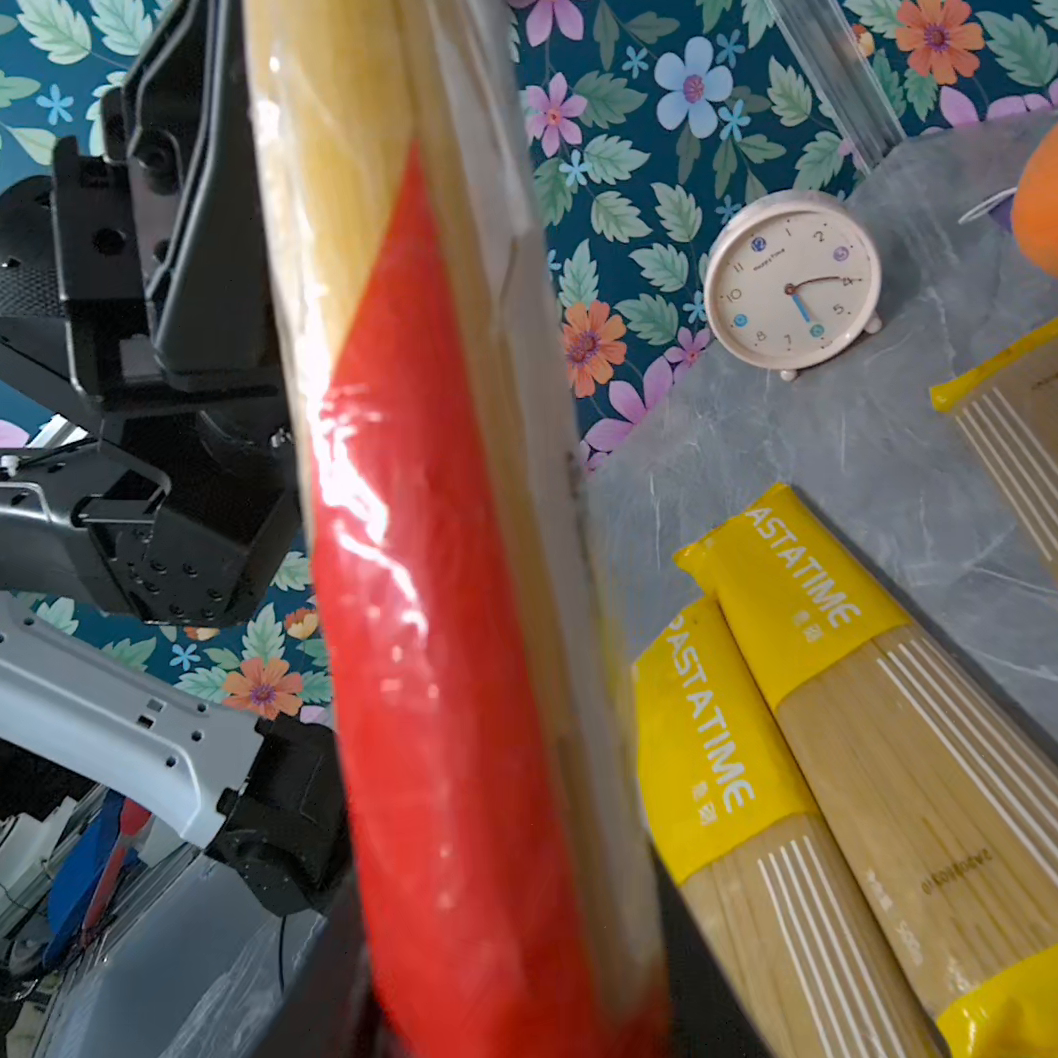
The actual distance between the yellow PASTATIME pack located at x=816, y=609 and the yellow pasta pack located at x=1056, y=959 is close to 164 millimetres.
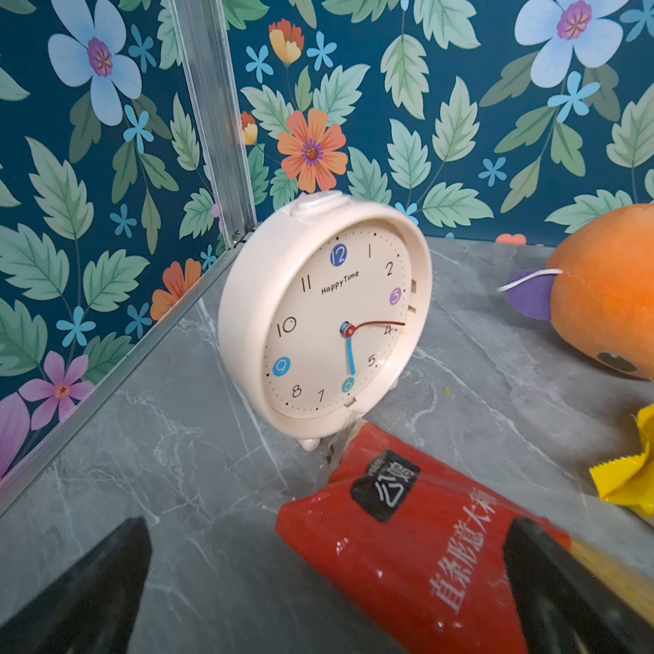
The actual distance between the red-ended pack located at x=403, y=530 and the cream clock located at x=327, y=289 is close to 105 millimetres.
